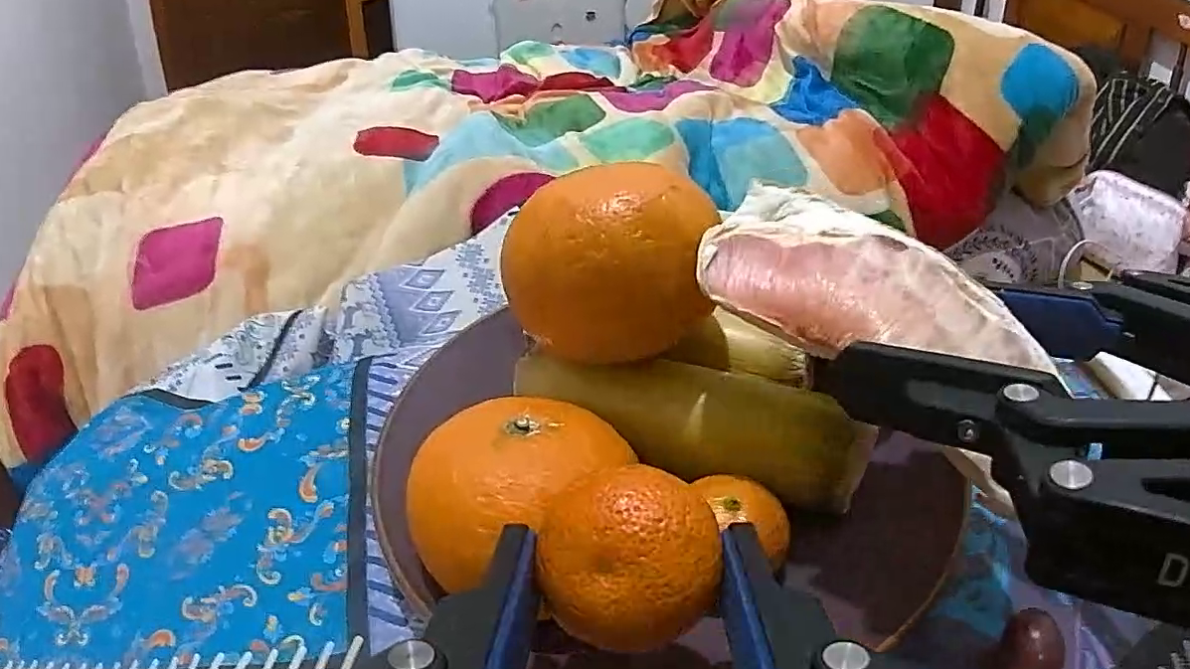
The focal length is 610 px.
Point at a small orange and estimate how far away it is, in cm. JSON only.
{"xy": [631, 557], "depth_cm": 10.1}
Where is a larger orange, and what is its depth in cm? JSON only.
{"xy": [500, 479], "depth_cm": 13.7}
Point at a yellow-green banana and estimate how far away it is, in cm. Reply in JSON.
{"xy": [701, 421], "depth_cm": 17.3}
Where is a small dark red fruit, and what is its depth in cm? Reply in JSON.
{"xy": [1034, 645], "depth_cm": 13.3}
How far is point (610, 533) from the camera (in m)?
0.103
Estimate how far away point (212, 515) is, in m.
0.188
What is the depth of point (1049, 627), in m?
0.136
